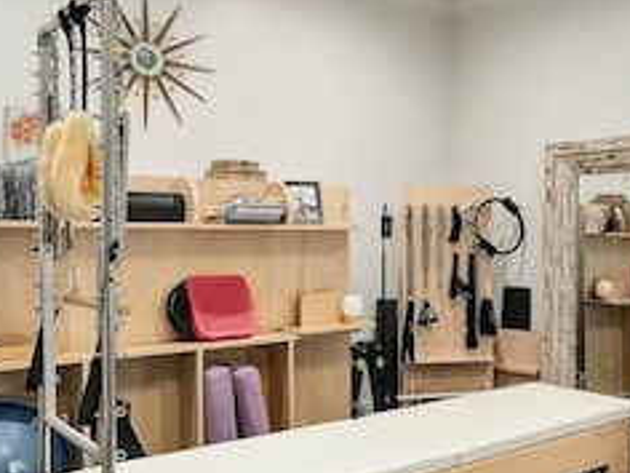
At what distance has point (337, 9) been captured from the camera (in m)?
5.16

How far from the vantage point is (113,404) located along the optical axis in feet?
7.36

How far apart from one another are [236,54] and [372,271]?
169cm

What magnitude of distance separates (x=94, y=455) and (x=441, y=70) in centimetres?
409

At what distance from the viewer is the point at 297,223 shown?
15.0 feet

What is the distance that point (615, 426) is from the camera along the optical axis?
11.0 feet

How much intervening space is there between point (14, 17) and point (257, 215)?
4.91 feet

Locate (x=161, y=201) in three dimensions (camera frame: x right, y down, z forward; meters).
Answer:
(-0.73, -0.17, 4.06)

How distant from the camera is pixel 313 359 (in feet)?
15.7

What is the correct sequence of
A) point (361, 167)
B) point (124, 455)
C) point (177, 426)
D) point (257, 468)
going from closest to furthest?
1. point (257, 468)
2. point (124, 455)
3. point (177, 426)
4. point (361, 167)

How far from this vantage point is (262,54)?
15.9 ft

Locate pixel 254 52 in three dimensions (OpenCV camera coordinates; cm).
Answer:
(-32, -111, 480)

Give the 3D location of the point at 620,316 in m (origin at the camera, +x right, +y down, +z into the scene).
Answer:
(1.86, 0.49, 4.45)

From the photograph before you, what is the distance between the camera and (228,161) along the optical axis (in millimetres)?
4511

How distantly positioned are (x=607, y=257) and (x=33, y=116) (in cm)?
321

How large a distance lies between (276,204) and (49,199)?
2.08 m

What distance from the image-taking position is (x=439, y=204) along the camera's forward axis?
4987 millimetres

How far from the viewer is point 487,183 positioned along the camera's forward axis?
17.7 ft

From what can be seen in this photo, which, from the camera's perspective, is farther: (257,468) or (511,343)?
(511,343)

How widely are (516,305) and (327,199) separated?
4.76ft

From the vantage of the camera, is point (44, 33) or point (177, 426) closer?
point (44, 33)

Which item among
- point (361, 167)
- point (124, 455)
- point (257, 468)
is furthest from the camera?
point (361, 167)
